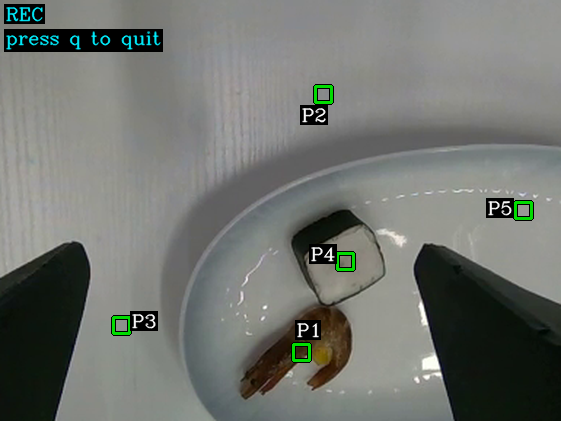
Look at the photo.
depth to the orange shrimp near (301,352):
33.1 cm
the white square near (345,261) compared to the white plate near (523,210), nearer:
the white square
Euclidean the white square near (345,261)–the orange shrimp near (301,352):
6.3 cm
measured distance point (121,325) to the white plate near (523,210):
25.2 cm
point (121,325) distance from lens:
31.8 cm
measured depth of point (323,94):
31.2 cm
